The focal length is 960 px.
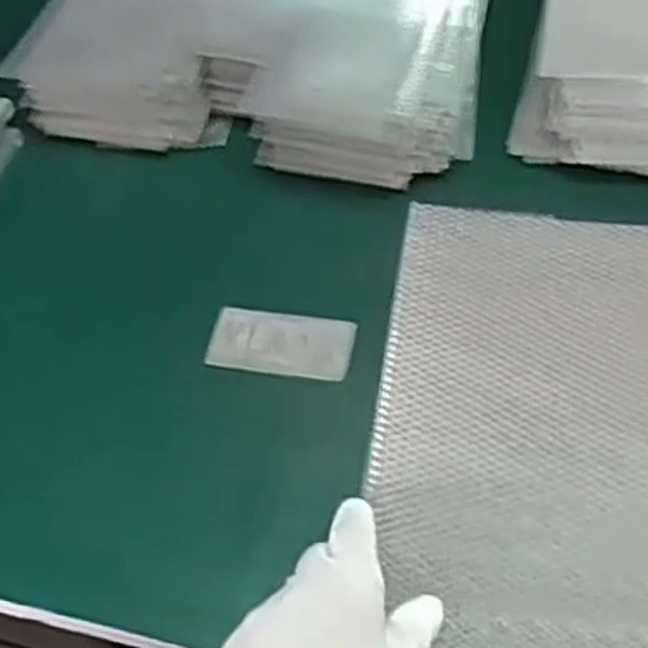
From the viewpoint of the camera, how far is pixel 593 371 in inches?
20.73

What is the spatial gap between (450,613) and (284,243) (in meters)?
0.284

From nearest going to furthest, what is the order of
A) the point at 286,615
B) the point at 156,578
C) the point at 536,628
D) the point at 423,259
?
1. the point at 286,615
2. the point at 536,628
3. the point at 423,259
4. the point at 156,578

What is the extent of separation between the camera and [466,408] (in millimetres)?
512

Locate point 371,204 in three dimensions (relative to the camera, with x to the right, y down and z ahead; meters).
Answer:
(0.031, -0.078, 0.627)

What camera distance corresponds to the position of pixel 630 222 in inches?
22.50

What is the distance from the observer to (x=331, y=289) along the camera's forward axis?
2.075ft

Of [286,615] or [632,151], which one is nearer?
[286,615]

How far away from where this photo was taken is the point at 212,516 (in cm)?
63.2

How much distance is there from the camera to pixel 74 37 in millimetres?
617

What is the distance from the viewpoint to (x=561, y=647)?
1.425 ft

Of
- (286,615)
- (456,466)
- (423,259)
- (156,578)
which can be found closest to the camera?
(286,615)

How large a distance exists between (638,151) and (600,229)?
51mm

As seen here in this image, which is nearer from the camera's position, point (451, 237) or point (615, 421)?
point (615, 421)

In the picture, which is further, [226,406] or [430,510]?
[226,406]

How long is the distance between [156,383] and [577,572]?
0.990 ft

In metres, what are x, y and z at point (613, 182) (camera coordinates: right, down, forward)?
(0.181, -0.088, 0.594)

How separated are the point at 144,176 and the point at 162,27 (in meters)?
0.094

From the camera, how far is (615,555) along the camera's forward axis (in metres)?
0.462

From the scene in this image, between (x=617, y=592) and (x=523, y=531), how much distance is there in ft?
0.169

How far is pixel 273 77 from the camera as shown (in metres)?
0.578

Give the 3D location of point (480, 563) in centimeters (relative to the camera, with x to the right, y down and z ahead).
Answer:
(7.5, 11.6, 45.9)

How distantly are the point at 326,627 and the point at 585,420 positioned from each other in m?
0.201
